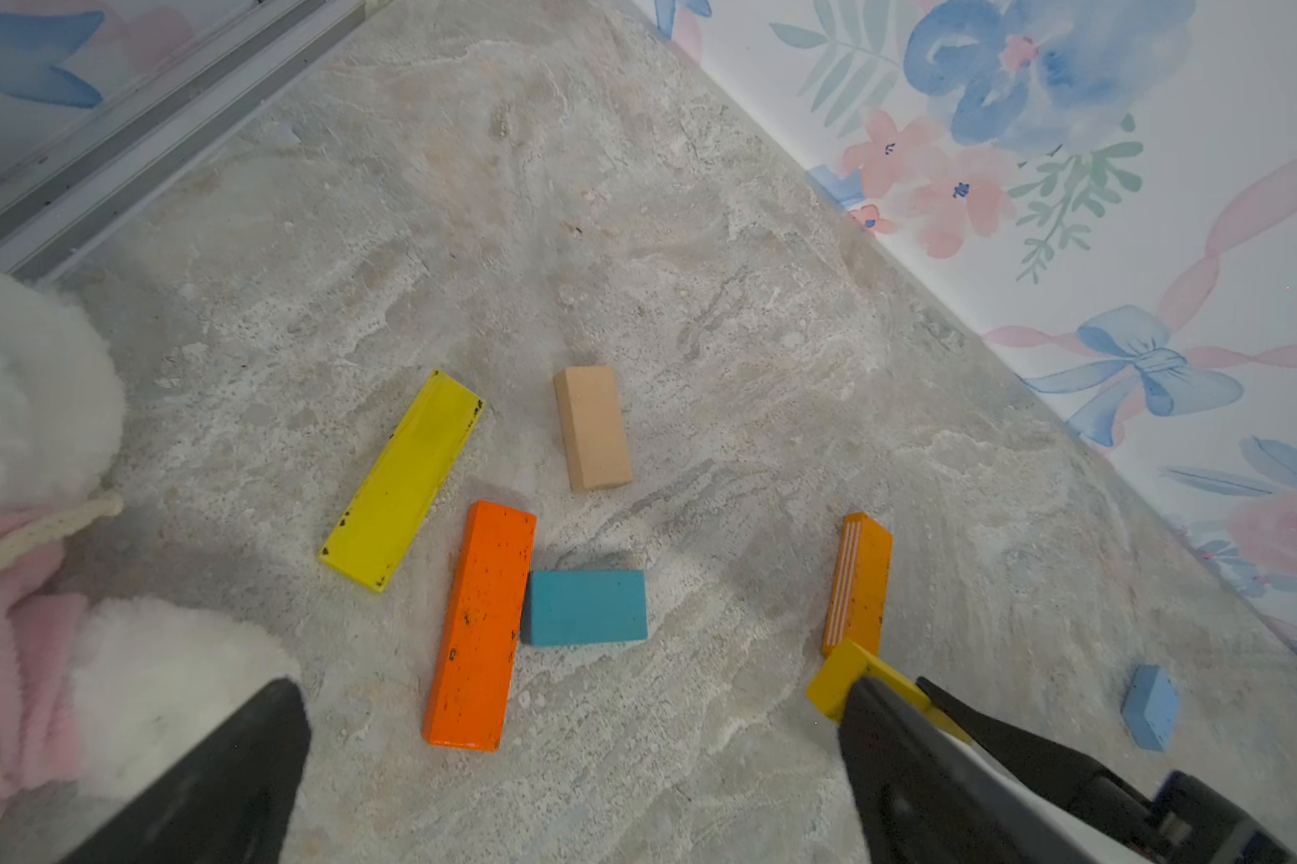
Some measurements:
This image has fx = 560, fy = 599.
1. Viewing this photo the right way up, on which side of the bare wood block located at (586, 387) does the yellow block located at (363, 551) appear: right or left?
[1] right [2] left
2
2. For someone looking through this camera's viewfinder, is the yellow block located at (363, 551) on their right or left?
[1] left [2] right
1
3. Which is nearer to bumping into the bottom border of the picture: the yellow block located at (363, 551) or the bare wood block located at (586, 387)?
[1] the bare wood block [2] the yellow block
2
